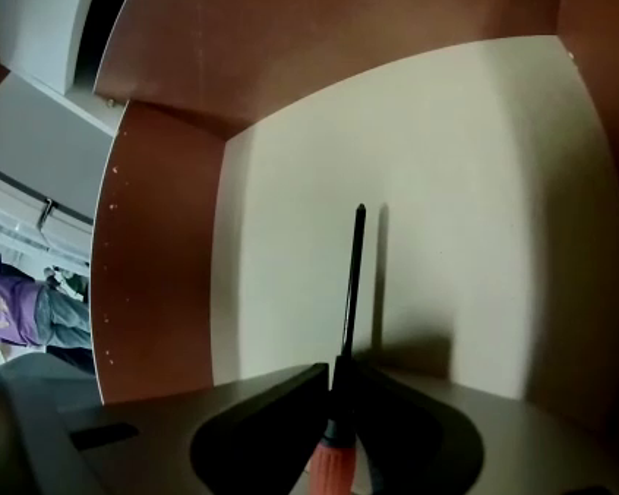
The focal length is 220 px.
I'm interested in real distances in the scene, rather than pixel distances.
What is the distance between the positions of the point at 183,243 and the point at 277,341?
0.116 m

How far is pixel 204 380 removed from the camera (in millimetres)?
180

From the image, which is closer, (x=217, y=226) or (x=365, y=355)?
(x=365, y=355)

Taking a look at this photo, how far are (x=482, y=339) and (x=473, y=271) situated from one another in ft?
0.092

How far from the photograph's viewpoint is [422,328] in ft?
0.275

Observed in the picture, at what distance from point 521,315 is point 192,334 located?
0.740 ft

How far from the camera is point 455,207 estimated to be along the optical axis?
0.081 meters

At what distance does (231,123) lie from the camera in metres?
0.184

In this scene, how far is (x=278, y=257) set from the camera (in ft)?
0.467

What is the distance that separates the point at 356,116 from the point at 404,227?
7.5 centimetres

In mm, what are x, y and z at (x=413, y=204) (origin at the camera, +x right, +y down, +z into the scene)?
(47, -20, 93)

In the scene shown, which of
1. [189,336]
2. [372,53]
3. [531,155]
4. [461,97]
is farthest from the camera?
[189,336]

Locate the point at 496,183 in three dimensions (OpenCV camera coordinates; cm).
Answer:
(7.7, -2.7, 7.0)

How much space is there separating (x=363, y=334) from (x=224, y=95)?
191 millimetres

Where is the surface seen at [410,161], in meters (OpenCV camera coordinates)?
(0.048, -0.042, 0.096)

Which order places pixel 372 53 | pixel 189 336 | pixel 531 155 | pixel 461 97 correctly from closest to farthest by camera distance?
1. pixel 531 155
2. pixel 461 97
3. pixel 372 53
4. pixel 189 336

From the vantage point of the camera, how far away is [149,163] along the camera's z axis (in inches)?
6.18

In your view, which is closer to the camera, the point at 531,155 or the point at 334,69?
the point at 531,155

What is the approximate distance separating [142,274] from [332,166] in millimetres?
160

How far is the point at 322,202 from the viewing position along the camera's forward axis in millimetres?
125

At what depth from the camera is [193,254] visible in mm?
186

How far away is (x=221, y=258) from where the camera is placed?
0.613ft

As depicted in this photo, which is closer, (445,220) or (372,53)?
(445,220)
